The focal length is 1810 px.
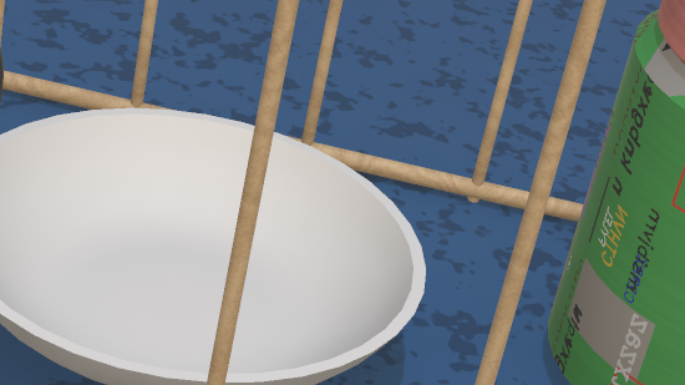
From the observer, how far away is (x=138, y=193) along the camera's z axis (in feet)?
1.50

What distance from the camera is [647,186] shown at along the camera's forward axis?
1.295 feet

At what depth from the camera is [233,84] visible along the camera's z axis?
53.5cm

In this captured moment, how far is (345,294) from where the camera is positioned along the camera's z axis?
0.44 m

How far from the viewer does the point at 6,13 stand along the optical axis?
54.6 centimetres

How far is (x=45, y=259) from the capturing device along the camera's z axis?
432mm

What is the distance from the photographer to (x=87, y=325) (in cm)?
41.4

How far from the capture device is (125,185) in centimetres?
45.7
